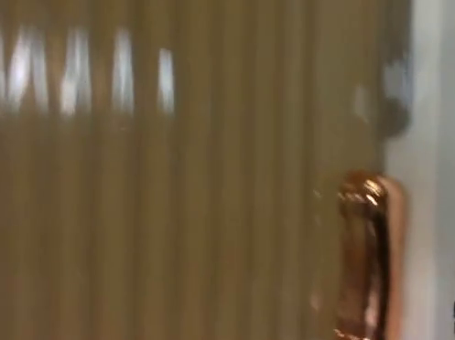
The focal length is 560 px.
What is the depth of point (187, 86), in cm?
13.3
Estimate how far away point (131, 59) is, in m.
0.13
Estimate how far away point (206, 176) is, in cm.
13.6
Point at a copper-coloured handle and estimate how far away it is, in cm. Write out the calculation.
Location: (361, 313)
Edges: (342, 260), (389, 261)
Size in pixels = √((389 - 342)² + (261 - 260)²) = 47 px
Real size ≈ 1.2 cm
Distance = focal length · real size / size in pixels = 560 · 1.2 / 47 = 14.3 cm
